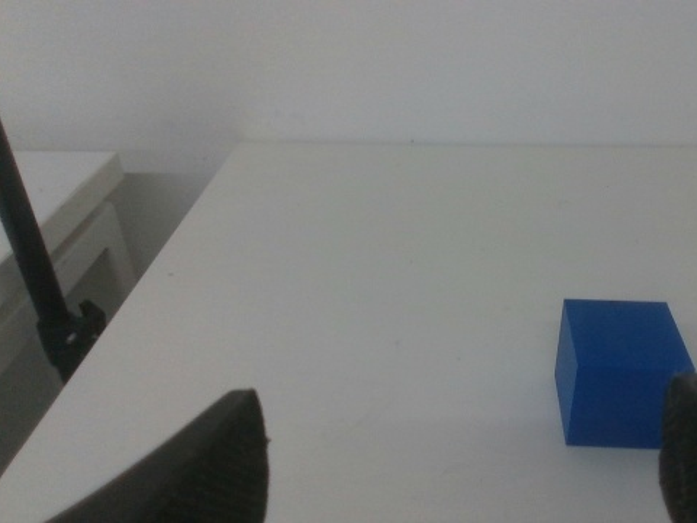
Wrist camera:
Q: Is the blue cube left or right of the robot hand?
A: right
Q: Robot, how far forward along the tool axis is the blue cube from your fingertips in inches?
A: 5.8
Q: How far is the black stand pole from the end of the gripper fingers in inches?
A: 15.5
